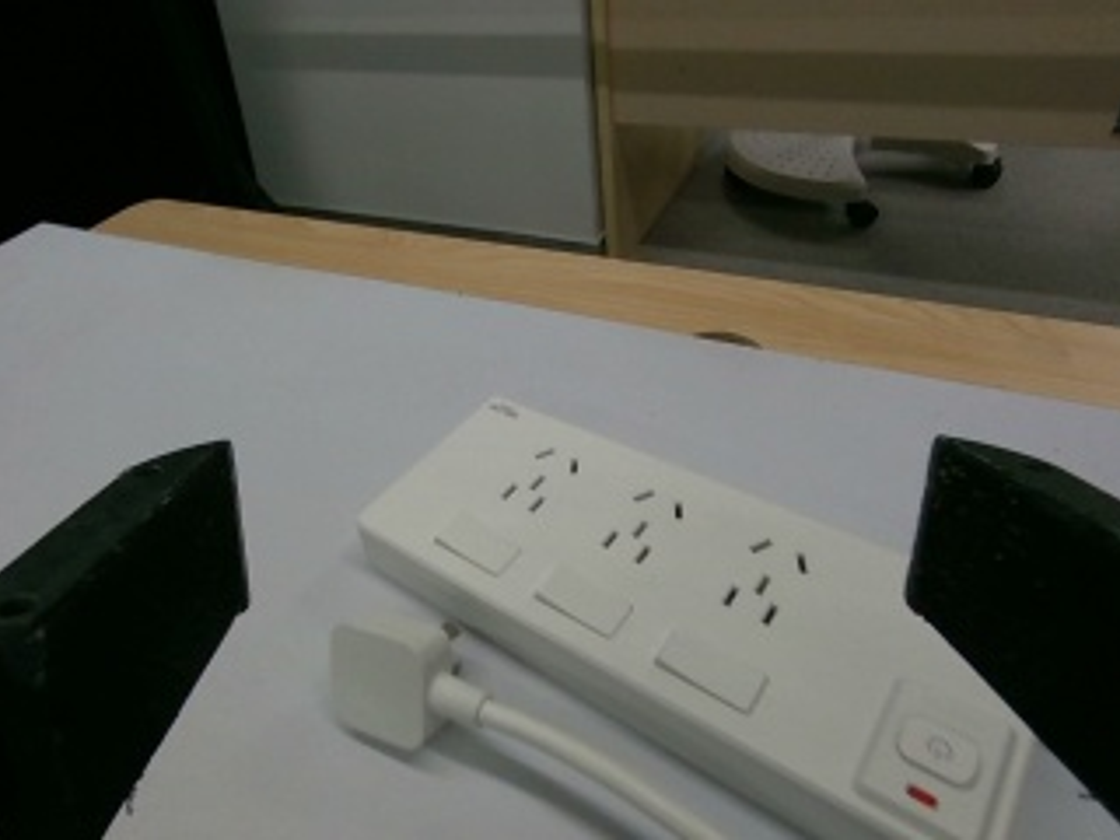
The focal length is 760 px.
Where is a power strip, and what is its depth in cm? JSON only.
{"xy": [698, 614], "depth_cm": 23.3}
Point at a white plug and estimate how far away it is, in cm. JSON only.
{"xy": [390, 684], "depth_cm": 22.6}
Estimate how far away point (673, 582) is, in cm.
24.3
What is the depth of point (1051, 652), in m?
0.076
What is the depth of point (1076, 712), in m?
0.074
